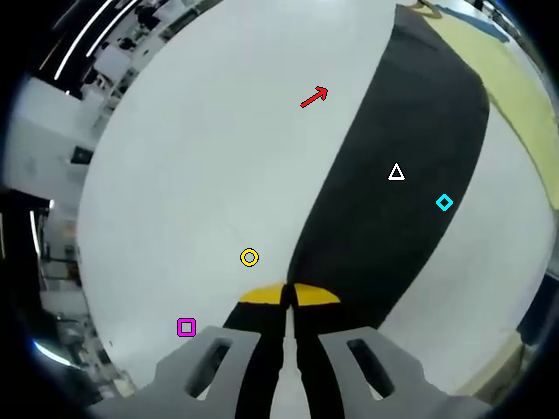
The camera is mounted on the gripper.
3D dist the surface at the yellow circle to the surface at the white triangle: 133 millimetres
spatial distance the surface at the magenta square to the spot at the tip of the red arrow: 302 millimetres
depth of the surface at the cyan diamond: 100 millimetres
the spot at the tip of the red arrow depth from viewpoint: 150 millimetres
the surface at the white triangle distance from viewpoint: 114 millimetres
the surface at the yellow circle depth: 149 millimetres
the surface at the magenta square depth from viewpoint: 163 millimetres
